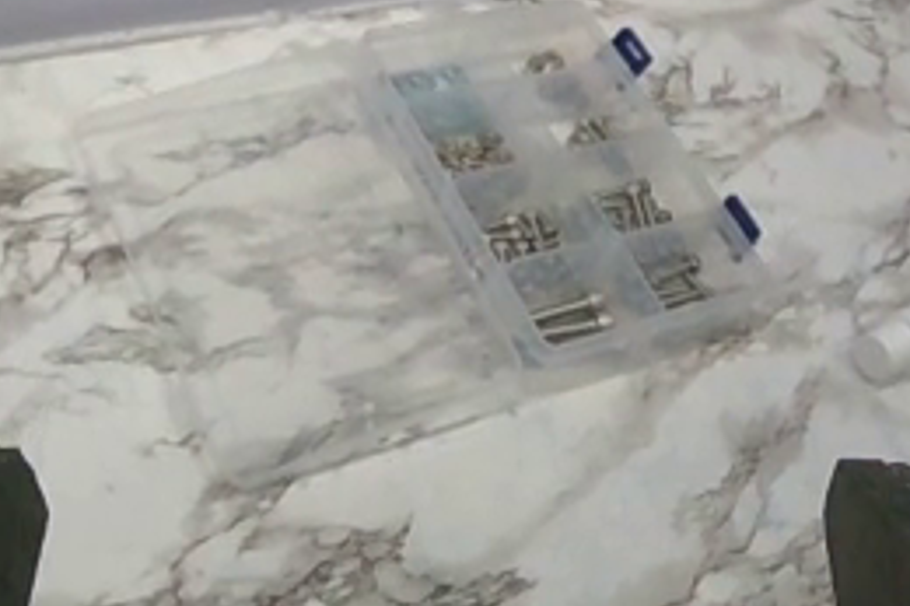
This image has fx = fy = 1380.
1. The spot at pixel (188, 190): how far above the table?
Its height is 0.0 centimetres.
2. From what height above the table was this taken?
The camera is at 50.0 centimetres.
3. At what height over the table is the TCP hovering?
I'd estimate 37.1 centimetres.
